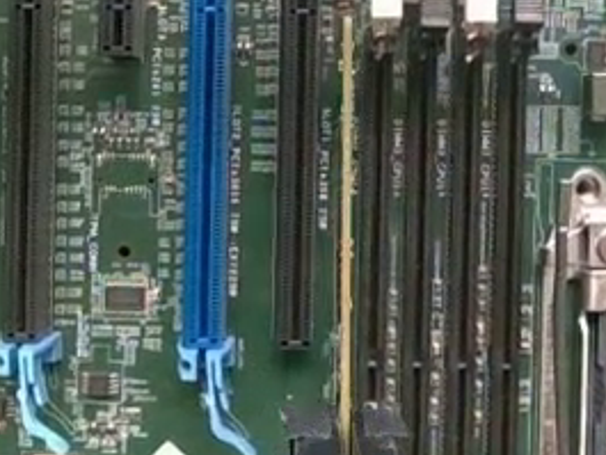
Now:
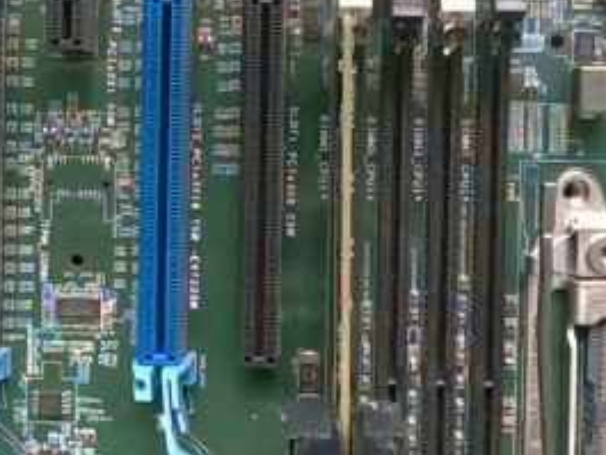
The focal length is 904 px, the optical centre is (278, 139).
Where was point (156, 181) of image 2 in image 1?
[200, 178]
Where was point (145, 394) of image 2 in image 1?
[190, 374]
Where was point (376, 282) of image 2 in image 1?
[402, 271]
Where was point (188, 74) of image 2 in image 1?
[229, 78]
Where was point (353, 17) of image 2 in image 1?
[383, 26]
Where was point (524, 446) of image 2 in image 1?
[539, 425]
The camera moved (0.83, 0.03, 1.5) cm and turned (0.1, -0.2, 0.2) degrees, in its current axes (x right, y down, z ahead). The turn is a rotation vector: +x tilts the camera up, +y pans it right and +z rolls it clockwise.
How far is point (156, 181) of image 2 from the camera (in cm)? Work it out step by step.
Match in image 1: (200, 178)
Lens distortion: small
With the camera's turn undone = (200, 178) rotated by (-0.1, 0.2, -0.2) degrees = (203, 180)
Shift in x = 203 - 156 = 47 px
Pixels from centre = 203 - 278 = -75 px
Depth = (focal length * move right - pixels from centre * move ahead) / shift = (904 * 0.83 - (-75) * 1.5) / 47 = (750.32 - (-112.5)) / 47 = 862.82 / 47 = 18.4 cm
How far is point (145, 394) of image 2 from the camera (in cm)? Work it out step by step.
Match in image 1: (190, 374)
Lens distortion: small
With the camera's turn undone = (190, 374) rotated by (-0.1, 0.2, -0.2) degrees = (194, 376)
Shift in x = 194 - 145 = 49 px
Pixels from centre = 194 - 278 = -84 px
Depth = (focal length * move right - pixels from centre * move ahead) / shift = (904 * 0.83 - (-84) * 1.5) / 49 = (750.32 - (-126)) / 49 = 876.32 / 49 = 17.9 cm
